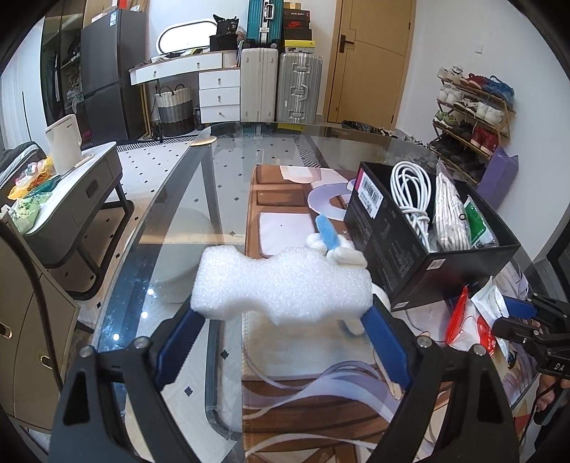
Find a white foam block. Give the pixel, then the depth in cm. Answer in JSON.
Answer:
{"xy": [281, 285], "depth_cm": 10.1}

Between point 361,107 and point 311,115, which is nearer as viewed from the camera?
point 311,115

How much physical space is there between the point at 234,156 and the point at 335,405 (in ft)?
1.20

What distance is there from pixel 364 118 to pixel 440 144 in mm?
1058

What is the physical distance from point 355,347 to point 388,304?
3.9 cm

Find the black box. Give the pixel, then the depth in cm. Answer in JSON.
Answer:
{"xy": [392, 249], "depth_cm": 14.4}

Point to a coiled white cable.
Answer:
(410,192)

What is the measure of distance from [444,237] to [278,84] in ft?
5.91

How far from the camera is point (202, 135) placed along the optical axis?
17.09 inches

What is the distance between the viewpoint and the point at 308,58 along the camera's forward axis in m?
1.28

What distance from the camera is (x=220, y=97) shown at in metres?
1.49

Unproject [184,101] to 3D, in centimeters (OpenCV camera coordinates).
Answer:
(-86.2, -116.6, 148.4)

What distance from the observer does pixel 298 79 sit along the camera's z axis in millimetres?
1418

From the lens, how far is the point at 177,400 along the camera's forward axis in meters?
0.10

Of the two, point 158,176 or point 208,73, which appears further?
point 208,73

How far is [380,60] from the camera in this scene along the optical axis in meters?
1.61

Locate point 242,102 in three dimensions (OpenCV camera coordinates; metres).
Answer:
(-0.341, -1.103, 1.538)

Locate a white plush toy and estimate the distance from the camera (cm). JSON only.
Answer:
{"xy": [335, 246], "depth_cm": 16.9}

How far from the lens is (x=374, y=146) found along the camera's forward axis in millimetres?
491

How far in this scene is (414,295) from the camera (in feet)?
0.46

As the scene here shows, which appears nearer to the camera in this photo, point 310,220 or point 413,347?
point 413,347
